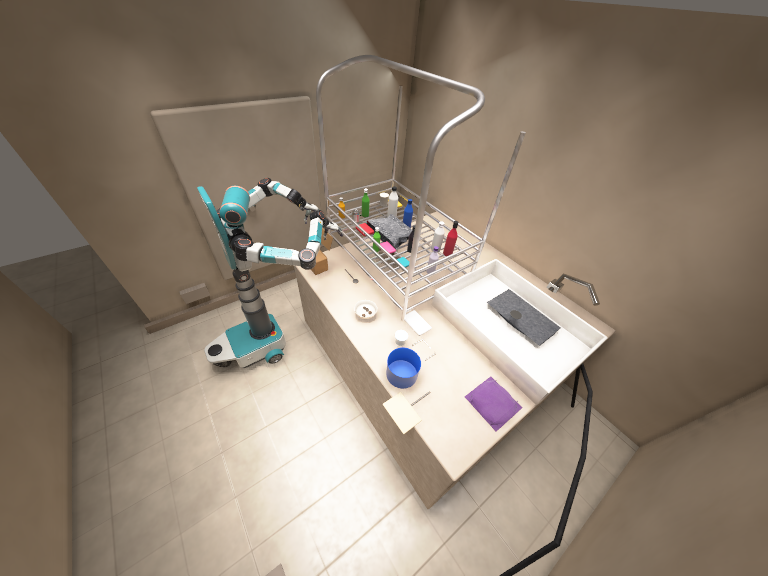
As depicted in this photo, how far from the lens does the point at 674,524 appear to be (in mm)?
1179

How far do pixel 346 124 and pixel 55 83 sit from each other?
5.626ft

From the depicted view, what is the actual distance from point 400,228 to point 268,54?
4.595ft

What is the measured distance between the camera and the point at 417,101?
2652 mm

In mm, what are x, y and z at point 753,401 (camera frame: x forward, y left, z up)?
(1467, -1819, -559)

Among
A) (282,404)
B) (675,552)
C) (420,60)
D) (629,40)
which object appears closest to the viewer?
(675,552)

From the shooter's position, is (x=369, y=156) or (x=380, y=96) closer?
(x=380, y=96)

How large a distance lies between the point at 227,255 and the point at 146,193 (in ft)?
2.714

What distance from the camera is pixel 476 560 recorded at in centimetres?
168.1

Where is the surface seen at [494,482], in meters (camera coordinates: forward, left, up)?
(1.956, -0.725, -1.277)

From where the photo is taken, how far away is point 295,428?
2.115 metres

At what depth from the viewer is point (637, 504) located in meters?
1.526

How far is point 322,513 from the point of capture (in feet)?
5.861

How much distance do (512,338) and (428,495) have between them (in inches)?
41.10

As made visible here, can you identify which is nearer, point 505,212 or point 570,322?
point 570,322

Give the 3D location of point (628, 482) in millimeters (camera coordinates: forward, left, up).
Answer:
(1823, -1496, -1190)

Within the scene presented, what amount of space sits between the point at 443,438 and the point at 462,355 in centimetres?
50.3

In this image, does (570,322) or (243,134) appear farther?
(243,134)

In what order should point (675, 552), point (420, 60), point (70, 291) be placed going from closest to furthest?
point (675, 552), point (420, 60), point (70, 291)

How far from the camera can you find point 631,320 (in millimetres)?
1892

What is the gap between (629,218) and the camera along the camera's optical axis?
1698 mm

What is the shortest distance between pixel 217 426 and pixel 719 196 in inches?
123.81

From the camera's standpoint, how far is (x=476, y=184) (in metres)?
2.470
